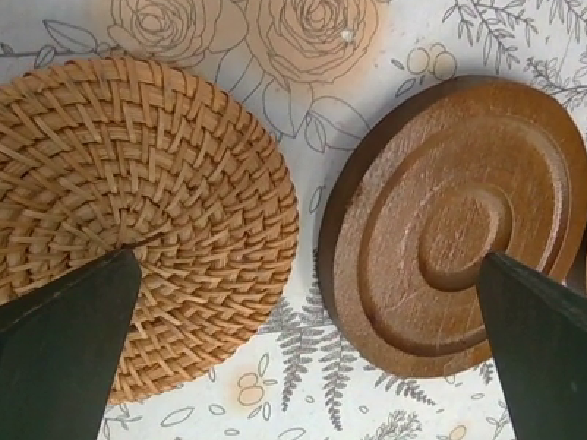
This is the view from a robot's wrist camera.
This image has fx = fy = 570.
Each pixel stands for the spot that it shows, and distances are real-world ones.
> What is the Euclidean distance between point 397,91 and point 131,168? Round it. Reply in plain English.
That's roughly 0.08 metres.
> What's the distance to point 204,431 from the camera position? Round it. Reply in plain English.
0.19 metres or so.
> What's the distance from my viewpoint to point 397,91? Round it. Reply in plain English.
That's 0.17 metres.
